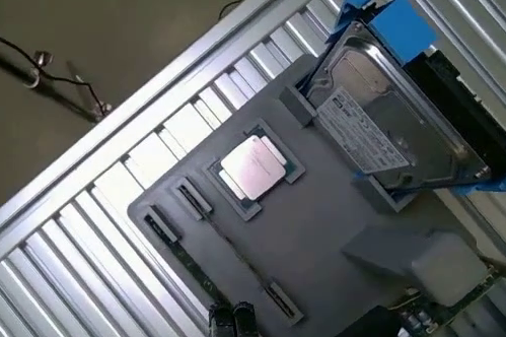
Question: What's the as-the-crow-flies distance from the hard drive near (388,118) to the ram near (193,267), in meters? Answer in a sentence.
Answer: Measured point to point, the hard drive near (388,118) and the ram near (193,267) are 0.181 meters apart.

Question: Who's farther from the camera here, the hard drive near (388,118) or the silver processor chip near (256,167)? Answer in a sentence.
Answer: Of the hard drive near (388,118) and the silver processor chip near (256,167), the one with the larger depth is the silver processor chip.

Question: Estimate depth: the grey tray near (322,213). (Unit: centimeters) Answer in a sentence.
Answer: The z-distance from the camera to the grey tray near (322,213) is 32.8 centimeters.

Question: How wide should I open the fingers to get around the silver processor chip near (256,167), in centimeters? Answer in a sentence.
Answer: To fit around the silver processor chip near (256,167), the fingers should spread 4.9 centimeters.

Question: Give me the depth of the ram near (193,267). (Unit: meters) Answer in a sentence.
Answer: The ram near (193,267) sits 0.323 meters from the camera.

